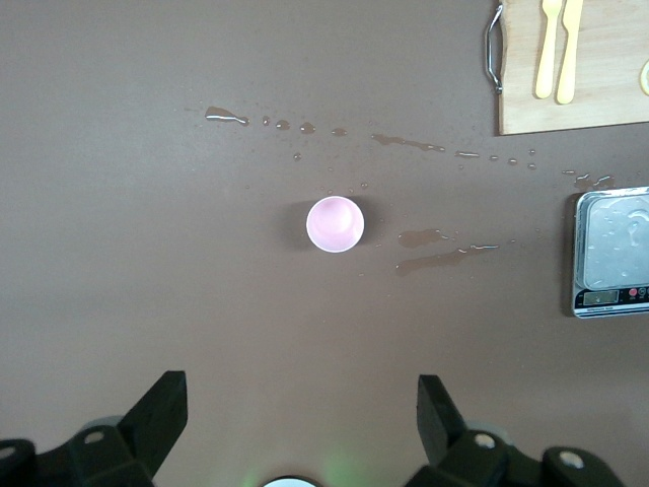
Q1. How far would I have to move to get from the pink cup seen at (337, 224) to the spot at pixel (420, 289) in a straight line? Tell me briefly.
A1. approx 0.179 metres

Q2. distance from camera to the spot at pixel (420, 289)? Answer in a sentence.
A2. It's about 0.638 metres away.

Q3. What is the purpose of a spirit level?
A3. A spirit level is used to check whether a surface is truly horizontal or vertical.

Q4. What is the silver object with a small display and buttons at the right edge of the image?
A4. It is a digital scale.

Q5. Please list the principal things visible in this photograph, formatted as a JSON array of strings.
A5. ["pink cup", "digital scale", "wooden board with metal handle", "two pale yellow utensils", "spilled liquid", "black gripper fingers", "partly visible round white object"]

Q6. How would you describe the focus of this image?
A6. Reasonably sharp overall

